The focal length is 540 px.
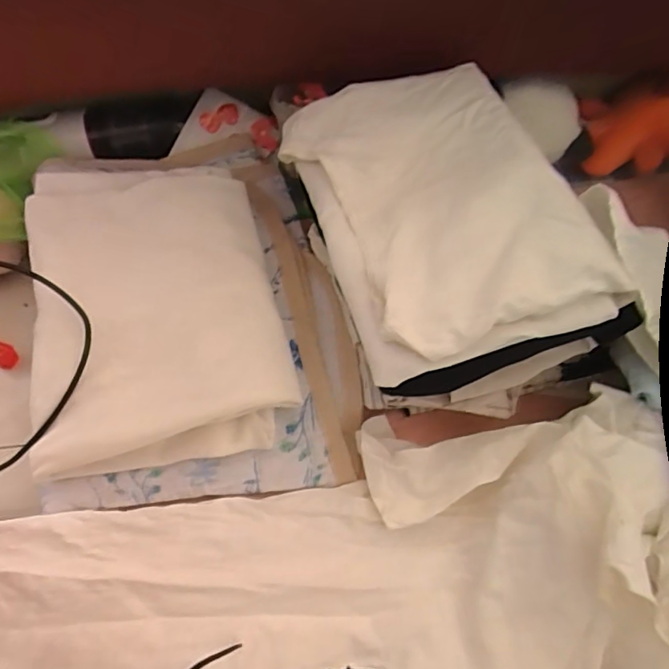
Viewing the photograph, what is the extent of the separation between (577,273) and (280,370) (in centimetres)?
24.6

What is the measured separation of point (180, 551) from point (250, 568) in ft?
0.20

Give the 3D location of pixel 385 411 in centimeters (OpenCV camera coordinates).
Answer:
(4.8, 7.3, 51.0)

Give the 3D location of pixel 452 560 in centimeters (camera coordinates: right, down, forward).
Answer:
(9.7, 18.5, 44.2)

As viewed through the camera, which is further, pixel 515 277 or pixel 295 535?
pixel 295 535

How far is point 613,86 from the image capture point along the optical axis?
0.74m

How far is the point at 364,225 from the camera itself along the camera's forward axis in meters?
0.46

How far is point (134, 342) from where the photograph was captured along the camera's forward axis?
474mm

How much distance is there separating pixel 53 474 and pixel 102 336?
0.12 m

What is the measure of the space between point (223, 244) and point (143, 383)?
152 mm

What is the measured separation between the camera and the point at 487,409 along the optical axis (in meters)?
0.45

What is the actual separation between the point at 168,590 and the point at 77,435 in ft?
0.47

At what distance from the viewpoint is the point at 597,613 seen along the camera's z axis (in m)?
0.38

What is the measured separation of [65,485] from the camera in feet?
1.47

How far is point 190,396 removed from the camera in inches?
17.38

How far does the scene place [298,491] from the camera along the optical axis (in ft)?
1.53

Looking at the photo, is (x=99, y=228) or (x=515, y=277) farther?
(x=99, y=228)

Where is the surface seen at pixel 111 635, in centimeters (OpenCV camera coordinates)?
(-16.8, 22.7, 40.5)

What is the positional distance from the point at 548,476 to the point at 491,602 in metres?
0.11

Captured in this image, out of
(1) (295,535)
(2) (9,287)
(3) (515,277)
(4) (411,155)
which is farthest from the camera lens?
(2) (9,287)

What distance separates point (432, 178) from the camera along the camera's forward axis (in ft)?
1.56

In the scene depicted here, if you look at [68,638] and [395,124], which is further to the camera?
[395,124]

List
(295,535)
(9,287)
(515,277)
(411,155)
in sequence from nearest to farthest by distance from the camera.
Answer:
(515,277) → (295,535) → (411,155) → (9,287)
